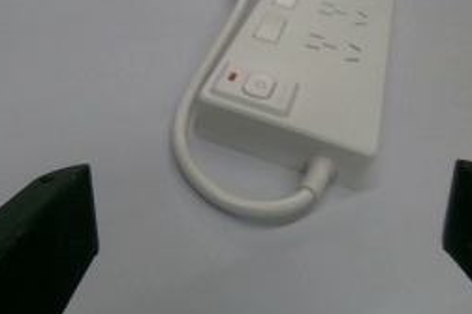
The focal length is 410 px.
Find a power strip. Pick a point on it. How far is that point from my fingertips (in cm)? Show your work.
Where the fingertips would meet: pixel (262, 185), depth ≈ 11.4 cm
Power strip: pixel (290, 96), depth ≈ 19.4 cm
Forward = object depth − fingertip depth = 19.4 − 11.4 = 8.0 cm
Right of the fingertips ≈ 2.0 cm
Down from the fingertips ≈ -3.7 cm
Distance = √(forward² + right² + down²) = √(8.0² + 2.0² + (-3.7)²) = 9.0 cm
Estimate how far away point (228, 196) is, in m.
0.175
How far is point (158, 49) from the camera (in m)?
0.251
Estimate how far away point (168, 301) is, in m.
0.148
